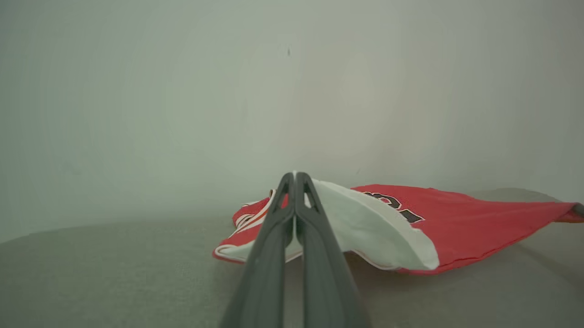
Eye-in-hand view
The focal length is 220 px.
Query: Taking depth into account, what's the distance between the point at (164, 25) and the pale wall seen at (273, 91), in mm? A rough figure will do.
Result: 203
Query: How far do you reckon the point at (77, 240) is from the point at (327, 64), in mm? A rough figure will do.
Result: 462
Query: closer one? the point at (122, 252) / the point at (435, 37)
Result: point at (122, 252)
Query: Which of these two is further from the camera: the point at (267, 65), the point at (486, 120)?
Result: point at (486, 120)
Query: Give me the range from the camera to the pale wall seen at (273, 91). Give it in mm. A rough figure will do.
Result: 413
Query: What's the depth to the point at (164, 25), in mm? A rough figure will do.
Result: 345
